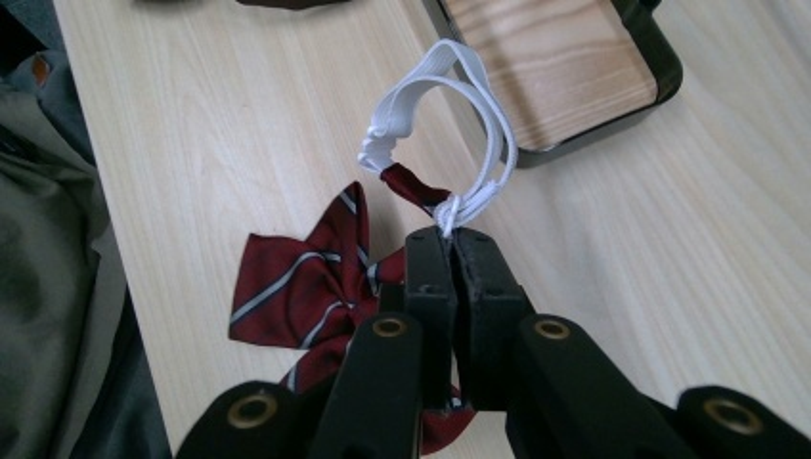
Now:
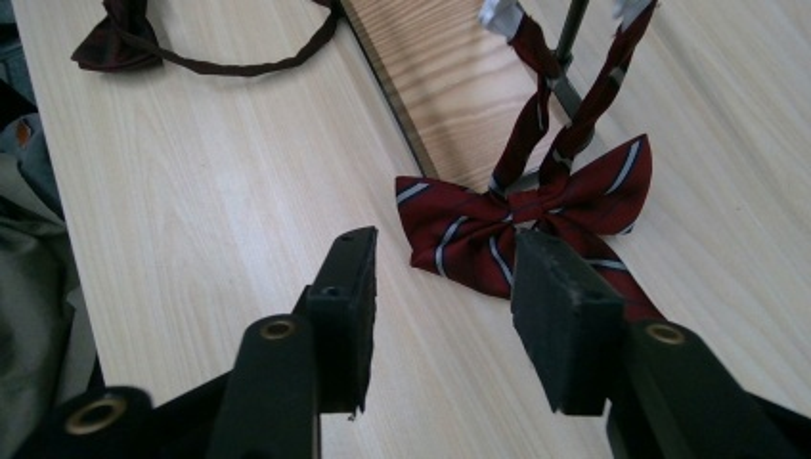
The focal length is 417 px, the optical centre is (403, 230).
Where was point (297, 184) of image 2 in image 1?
[347, 129]
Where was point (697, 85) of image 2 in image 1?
[788, 36]
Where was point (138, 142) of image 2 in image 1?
[173, 78]
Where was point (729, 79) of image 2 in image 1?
out of view
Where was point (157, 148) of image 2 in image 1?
[194, 84]
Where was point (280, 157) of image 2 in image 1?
[328, 99]
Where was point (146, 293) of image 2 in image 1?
[183, 239]
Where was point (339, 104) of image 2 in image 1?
[394, 44]
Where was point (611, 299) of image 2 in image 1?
on the gripper
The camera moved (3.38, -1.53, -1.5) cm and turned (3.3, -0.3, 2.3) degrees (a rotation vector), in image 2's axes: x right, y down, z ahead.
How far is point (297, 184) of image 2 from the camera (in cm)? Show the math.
Same point in image 1: (347, 129)
Lens distortion: small
With the camera's turn undone = (347, 129) rotated by (-3.3, 0.3, -2.3) degrees = (346, 156)
Disparity in x = 346 - 297 = 49 px
Pixels from centre = 346 - 403 = -57 px
Depth = (focal length * move right - pixels from centre * move ahead) / disparity = (417 * 3.38 - (-57) * (-1.5)) / 49 = (1409.46 - 85.5) / 49 = 1323.96 / 49 = 27.0 cm
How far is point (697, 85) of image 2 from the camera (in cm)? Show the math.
Same point in image 1: (788, 36)
Lens distortion: small
With the camera's turn undone = (788, 36) rotated by (-3.3, 0.3, -2.3) degrees = (775, 49)
Disparity in x = 775 - 697 = 78 px
Pixels from centre = 775 - 403 = 372 px
Depth = (focal length * move right - pixels from centre * move ahead) / disparity = (417 * 3.38 - 372 * (-1.5)) / 78 = (1409.46 - (-558)) / 78 = 1967.46 / 78 = 25.2 cm
